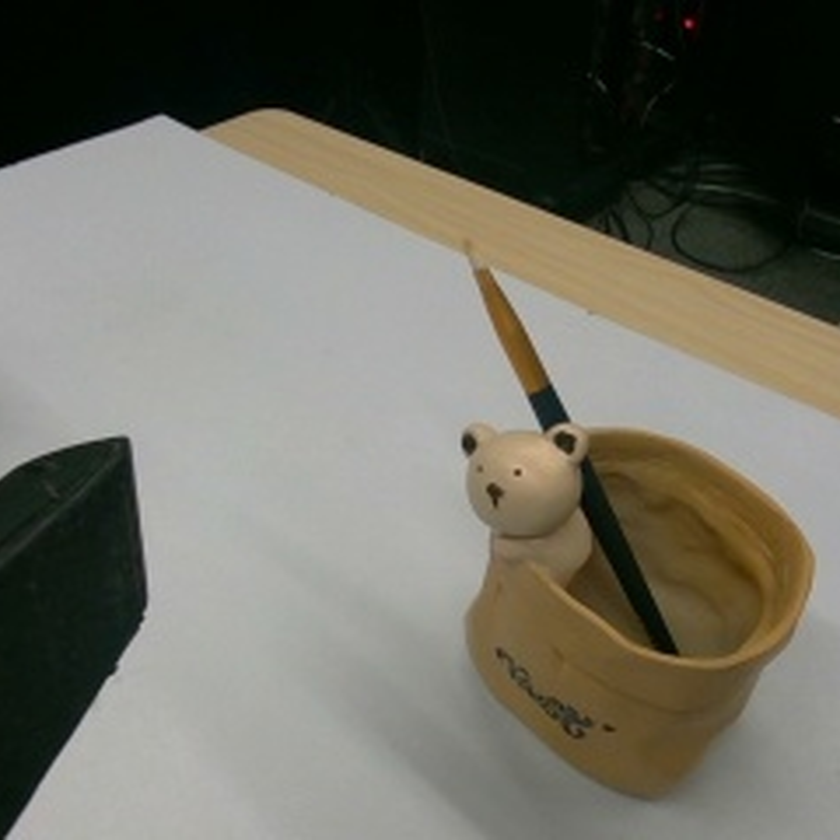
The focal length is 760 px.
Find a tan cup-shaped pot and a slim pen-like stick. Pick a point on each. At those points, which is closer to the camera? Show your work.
Tan cup-shaped pot: pixel (624, 708), depth ≈ 18.2 cm
Slim pen-like stick: pixel (610, 526), depth ≈ 22.0 cm
Comparison: 18.2 < 22.0
Closer to the camera: tan cup-shaped pot
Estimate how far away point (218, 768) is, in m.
0.225
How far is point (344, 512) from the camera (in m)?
0.295
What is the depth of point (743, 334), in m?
0.405
